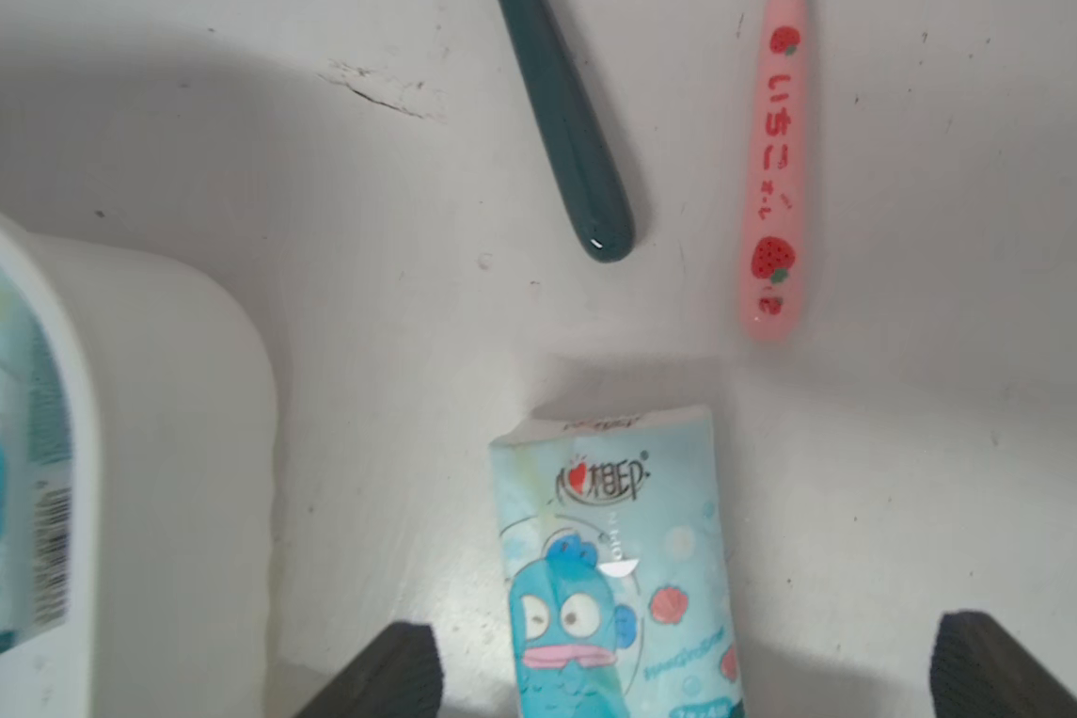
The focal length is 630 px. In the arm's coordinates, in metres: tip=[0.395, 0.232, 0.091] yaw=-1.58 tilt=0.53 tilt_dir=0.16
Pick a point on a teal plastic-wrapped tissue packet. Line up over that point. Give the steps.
Teal plastic-wrapped tissue packet: pixel (614, 598)
Where the gripper would land: (669, 521)
Offset right in the image: about -0.013 m
Offset up in the image: about -0.016 m
Image right, in the arm's axes = (cos(yaw), sin(yaw)) = (cos(-1.58), sin(-1.58)) = (-0.009, -1.000)
Image up, in the arm's axes = (-sin(yaw), cos(yaw)) = (1.000, -0.009)
Move = offset right * image right + offset up * image up = -0.013 * (-0.009, -1.000) + (-0.016) * (1.000, -0.009) = (-0.016, 0.013) m
Target = tip + move = (0.395, 0.232) + (-0.016, 0.013) = (0.379, 0.245) m
Distance to move = sqrt((-0.016)^2 + 0.013^2) = 0.021 m
Lined up to begin with (within 0.02 m)? 0.021 >= 0.02, so no
